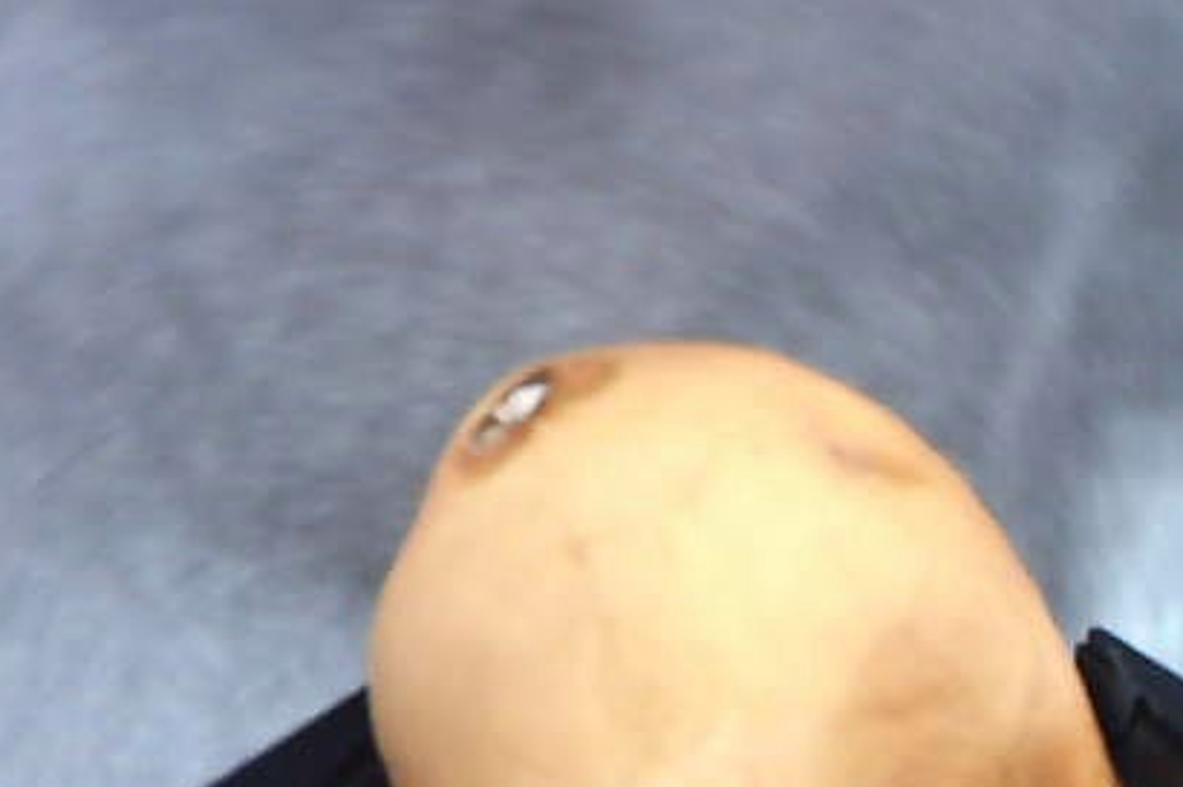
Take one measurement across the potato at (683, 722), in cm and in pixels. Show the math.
Physical size: about 5.7 cm
Edge pixels: (377, 728), (1089, 716)
Size in the image = sqrt((1089 - 377)^2 + (728 - 716)^2) = 712 px
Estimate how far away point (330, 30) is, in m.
0.13
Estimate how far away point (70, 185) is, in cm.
12.5
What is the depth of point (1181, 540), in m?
0.17
